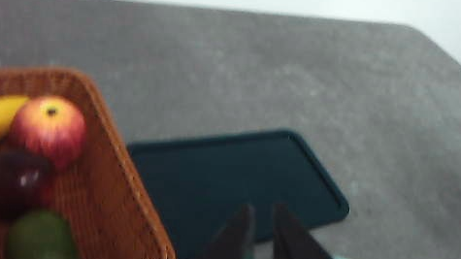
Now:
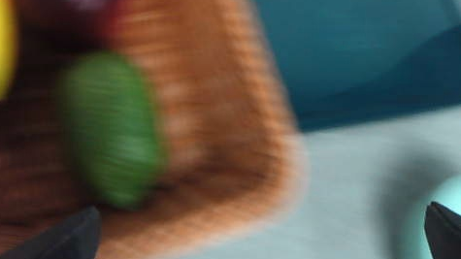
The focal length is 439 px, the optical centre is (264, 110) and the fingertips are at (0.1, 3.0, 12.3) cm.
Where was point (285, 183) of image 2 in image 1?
out of view
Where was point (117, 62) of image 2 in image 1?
[48, 213]
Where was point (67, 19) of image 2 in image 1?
[15, 194]
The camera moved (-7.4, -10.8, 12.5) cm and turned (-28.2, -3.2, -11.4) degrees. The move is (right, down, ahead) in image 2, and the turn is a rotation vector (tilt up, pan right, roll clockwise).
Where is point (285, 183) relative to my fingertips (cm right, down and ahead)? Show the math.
Same point in image 1: out of view, so can't triangulate
Depth by eye ≈ 25.0 cm
Right of the camera = (x - centre x) × depth / focal length = (285 - 264) × 25.0 / 439 = 1.2 cm
Down from the camera = (y - centre y) × depth / focal length = (183 - 110) × 25.0 / 439 = 4.2 cm
From the fingertips = (right, down, depth) - fingertips = (1.2, 4.2, 25.0) - (0.1, 3.0, 12.3) = (1.1, 1.2, 12.7) cm
Is that point where the fingertips would close? no
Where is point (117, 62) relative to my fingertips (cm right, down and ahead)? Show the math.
Same point in image 1: (48, 213)
Lens distortion: small
With the camera's turn undone = (48, 213) rotated by (28.2, 3.2, 11.4) degrees = (78, -50)
Shift in y = -50 - 62 = -112 px
Pixels from centre = -50 - 110 = -160 px
Depth = (focal length × move down - pixels from centre × move ahead) / shift = (439 × (-10.8) - (-160) × 12.5) / (-112) = (-4741.2 - (-2000)) / (-112) = -2741.2 / (-112) = 24.5 cm
Right of the camera = (x - centre x) × depth / focal length = (117 - 264) × 24.5 / 439 = -8.2 cm
Down from the camera = (y - centre y) × depth / focal length = (62 - 110) × 24.5 / 439 = -2.7 cm
From the fingertips = (right, down, depth) - fingertips = (-8.2, -2.7, 24.5) - (0.1, 3.0, 12.3) = (-8.3, -5.7, 12.2) cm
Is that point where the fingertips would close? no
